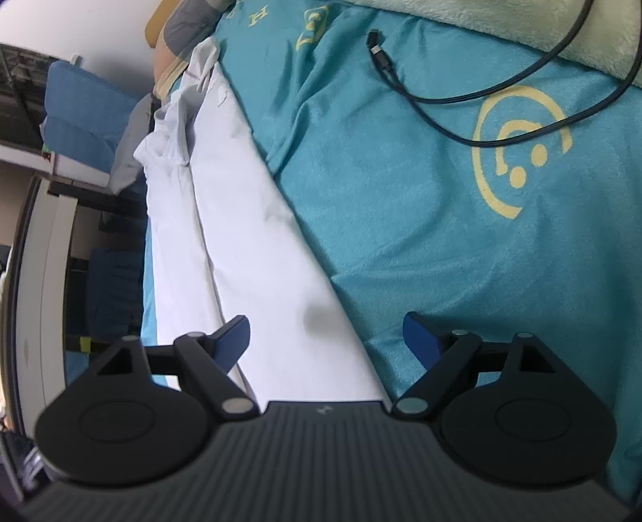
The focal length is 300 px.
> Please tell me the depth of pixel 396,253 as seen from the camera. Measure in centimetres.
16.9
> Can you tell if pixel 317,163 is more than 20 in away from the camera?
no
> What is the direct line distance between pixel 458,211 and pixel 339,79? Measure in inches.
6.3
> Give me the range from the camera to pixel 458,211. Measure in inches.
6.0
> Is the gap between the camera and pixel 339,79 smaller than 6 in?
no
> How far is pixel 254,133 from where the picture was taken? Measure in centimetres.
27.7
